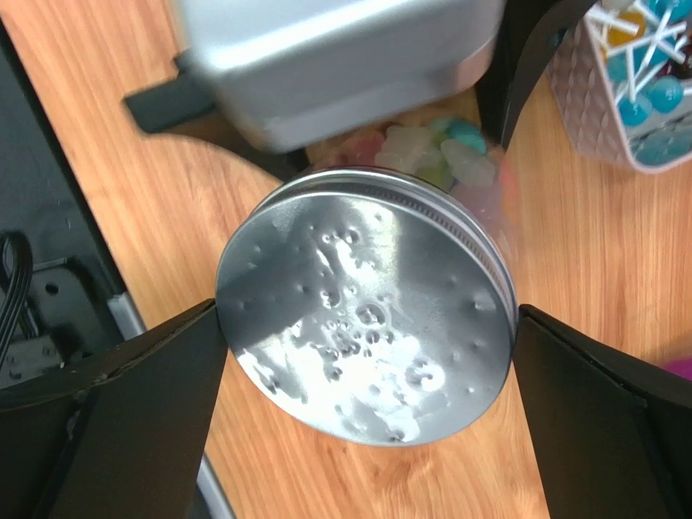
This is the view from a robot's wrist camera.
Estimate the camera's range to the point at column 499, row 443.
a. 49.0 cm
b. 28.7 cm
b. 28.7 cm
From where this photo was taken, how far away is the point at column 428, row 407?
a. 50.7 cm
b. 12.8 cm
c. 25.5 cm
b. 12.8 cm
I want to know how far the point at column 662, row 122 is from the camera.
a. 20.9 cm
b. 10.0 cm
a. 20.9 cm
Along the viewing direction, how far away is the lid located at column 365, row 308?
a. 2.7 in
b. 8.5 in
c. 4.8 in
c. 4.8 in
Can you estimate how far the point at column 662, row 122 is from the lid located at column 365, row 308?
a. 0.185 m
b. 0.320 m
a. 0.185 m
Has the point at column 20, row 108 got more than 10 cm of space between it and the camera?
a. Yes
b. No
a. Yes
